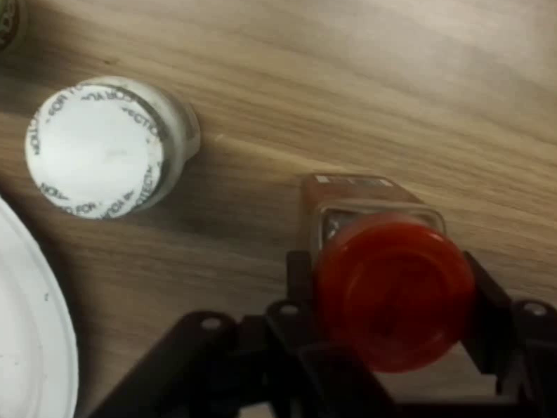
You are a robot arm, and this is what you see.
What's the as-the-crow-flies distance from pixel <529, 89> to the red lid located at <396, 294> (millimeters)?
roughly 149 mm

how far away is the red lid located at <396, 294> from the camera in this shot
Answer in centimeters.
13.9 cm.

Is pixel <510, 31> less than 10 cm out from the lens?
no

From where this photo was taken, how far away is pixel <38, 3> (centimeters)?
It's about 21.9 cm away.

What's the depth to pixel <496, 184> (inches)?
Depth: 9.6 in.

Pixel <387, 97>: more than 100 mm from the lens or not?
yes

